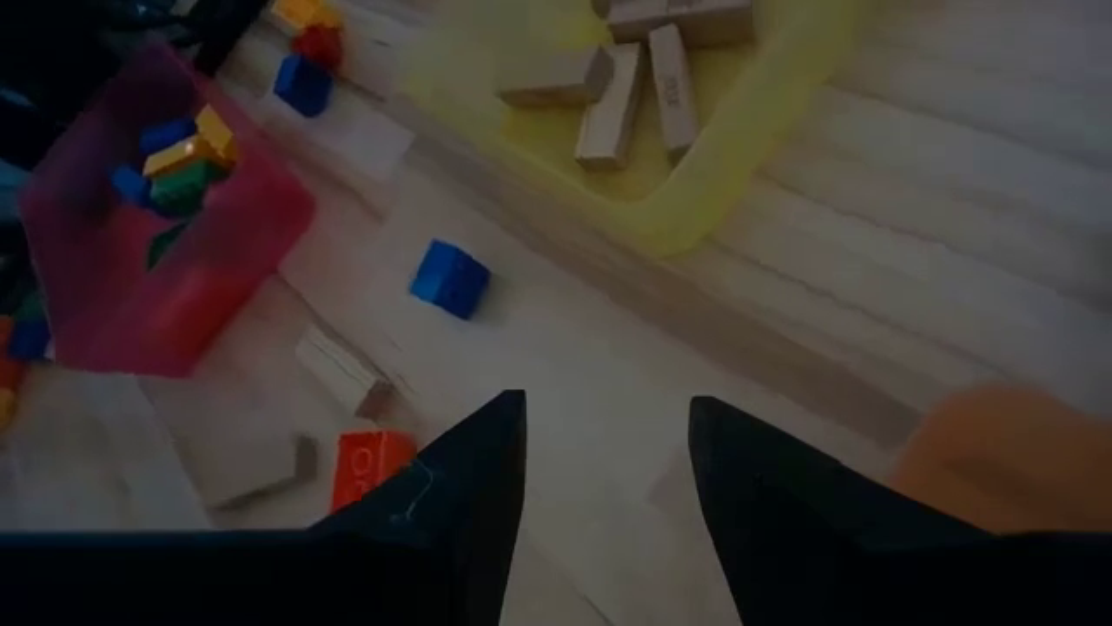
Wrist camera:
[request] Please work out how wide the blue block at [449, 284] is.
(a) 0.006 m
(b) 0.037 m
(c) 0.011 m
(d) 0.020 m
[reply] (b) 0.037 m
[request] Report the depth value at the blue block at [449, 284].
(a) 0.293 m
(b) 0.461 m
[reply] (a) 0.293 m
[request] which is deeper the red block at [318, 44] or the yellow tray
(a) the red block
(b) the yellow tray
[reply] (a) the red block
